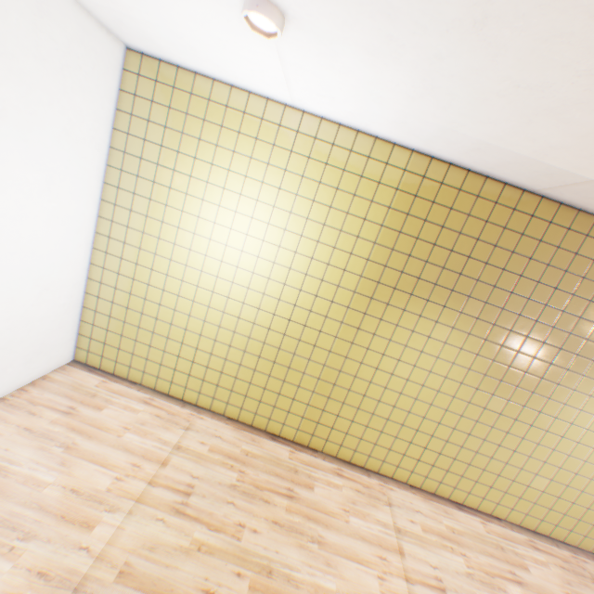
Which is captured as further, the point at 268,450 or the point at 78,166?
the point at 268,450

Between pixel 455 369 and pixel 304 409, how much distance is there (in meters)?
2.22

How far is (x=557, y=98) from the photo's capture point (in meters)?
1.83

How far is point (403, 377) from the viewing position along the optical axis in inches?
166

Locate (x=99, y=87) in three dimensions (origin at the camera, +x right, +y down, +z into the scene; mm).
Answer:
(-2281, -2421, 3436)

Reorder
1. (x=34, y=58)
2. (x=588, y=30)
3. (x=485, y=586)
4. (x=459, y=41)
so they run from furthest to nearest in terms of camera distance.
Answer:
(x=485, y=586) → (x=34, y=58) → (x=459, y=41) → (x=588, y=30)

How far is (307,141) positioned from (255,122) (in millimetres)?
681

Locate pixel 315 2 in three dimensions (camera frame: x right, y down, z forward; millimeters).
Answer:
(107, -1738, 1752)

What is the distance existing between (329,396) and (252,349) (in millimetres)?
1329

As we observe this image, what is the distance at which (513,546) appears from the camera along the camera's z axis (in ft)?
13.7

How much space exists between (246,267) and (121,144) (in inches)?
89.0

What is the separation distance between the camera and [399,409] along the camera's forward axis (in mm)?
4344

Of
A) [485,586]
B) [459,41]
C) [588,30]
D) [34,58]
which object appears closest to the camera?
[588,30]

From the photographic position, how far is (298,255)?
3977 millimetres

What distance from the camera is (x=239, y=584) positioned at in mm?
2701

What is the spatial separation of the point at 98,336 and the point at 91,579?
3.06 metres

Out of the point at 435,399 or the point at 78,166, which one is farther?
the point at 435,399

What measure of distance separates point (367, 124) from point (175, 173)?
8.04ft

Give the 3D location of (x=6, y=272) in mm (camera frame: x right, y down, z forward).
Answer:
(-3077, -261, 3150)

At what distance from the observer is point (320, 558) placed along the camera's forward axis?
10.3 feet

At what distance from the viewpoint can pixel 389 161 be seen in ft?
11.8

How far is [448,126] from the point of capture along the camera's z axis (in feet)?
8.77

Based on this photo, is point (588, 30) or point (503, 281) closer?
point (588, 30)
